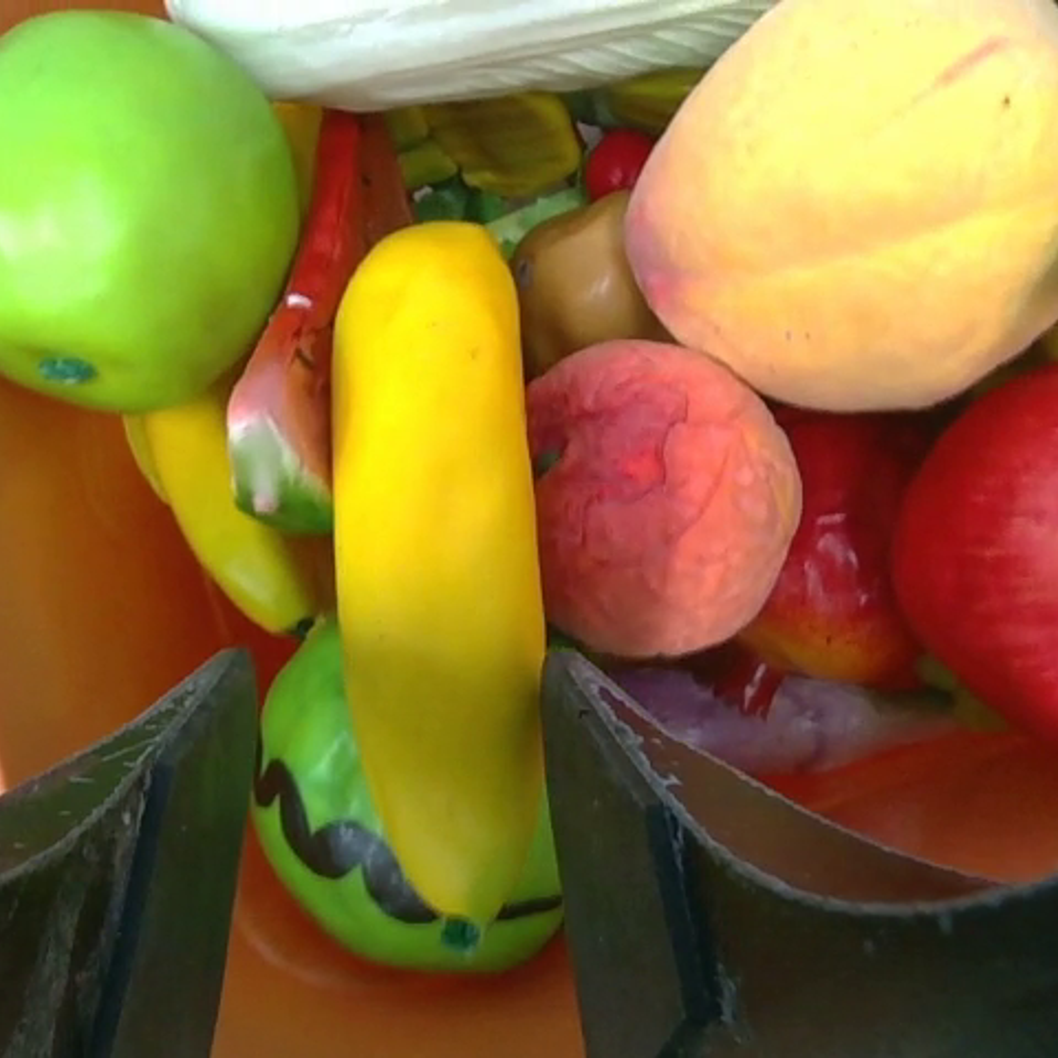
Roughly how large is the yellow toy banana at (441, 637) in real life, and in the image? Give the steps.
Physical size ≈ 13.4 cm
Endpoints: (410, 229), (466, 947)
Size in the image = √((466 − 410)² + (947 − 229)²) = 720 px
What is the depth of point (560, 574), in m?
0.176
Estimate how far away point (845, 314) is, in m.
0.161
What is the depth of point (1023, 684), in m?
0.157
